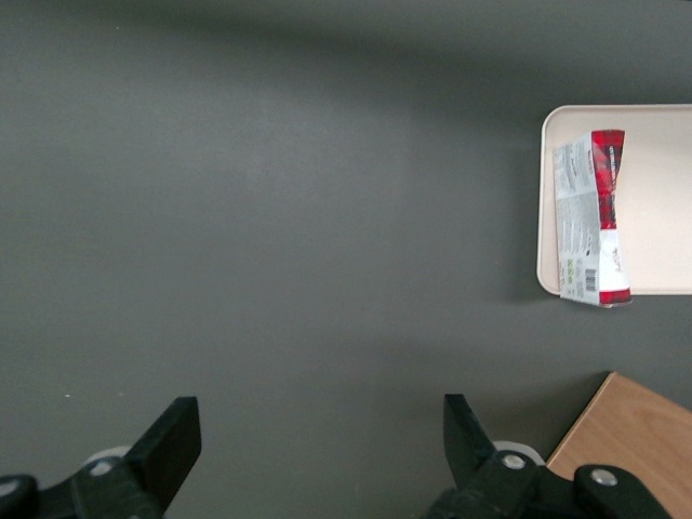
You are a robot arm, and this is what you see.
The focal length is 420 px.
In this picture, how far from the camera is the box at (594, 216)? Give it in centimetres. Answer: 51.7 centimeters
At what distance from the camera does the tray at (660, 195) appear? Give it in centimetres. Answer: 59.9 centimeters
What distance is there between the spot at (276, 302) and the tray at (660, 195)? Give it in centimetres. Answer: 57.7 centimeters
Can you tell how far the spot at (38, 181) is from the camera? Give it in centimetres. Answer: 61.3 centimeters
What distance separates the spot at (369, 264) from the camera? Give it in centimetres. Answer: 61.5 centimeters
